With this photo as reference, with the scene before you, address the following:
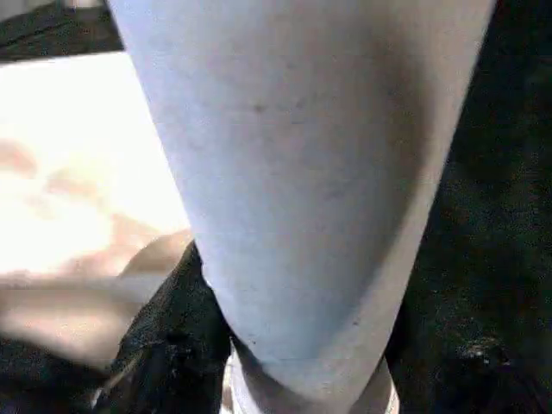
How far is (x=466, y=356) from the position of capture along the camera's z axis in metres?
0.06

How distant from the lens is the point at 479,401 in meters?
0.06

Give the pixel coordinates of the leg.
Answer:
(302, 173)

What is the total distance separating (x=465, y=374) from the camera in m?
0.06
